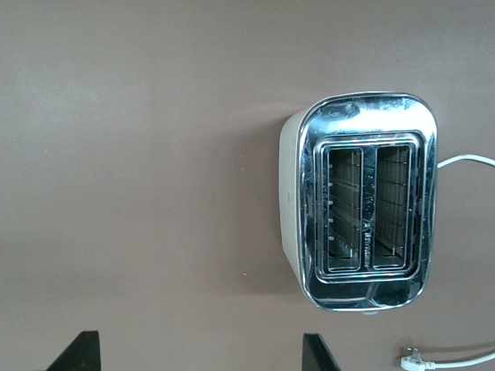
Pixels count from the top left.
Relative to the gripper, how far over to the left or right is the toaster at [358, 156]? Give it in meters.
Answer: Close to 0.156 meters right.
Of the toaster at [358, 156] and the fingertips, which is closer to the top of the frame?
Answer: The toaster at [358, 156] is nearer the top of the frame than the fingertips.
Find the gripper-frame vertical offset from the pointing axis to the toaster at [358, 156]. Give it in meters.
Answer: Go 0.099 meters up.
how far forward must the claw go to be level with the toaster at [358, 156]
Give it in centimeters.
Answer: 22.2 centimeters.
